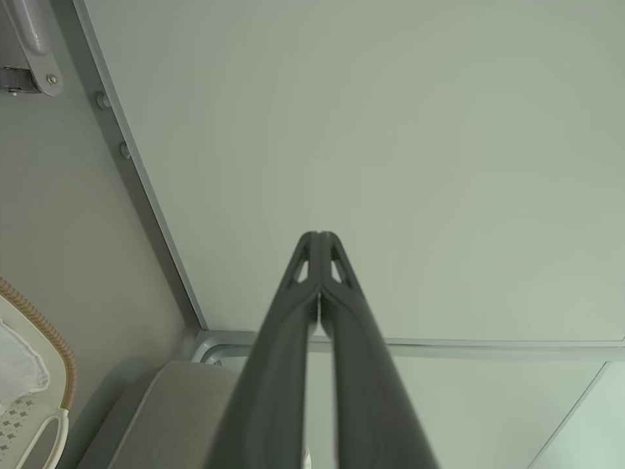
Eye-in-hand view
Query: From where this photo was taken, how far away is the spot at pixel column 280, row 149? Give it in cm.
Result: Around 59.4 centimetres.
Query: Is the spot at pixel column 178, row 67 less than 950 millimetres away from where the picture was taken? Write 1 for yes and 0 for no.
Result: 1
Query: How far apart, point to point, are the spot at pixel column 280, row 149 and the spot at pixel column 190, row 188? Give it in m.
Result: That's roughly 0.215 metres.
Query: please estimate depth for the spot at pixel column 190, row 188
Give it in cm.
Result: Estimated at 66.0 centimetres.
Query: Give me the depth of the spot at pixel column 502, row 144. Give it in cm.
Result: Looks like 53.3 centimetres.
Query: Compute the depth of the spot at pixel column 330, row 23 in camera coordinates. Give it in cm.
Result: Its depth is about 47.2 centimetres.
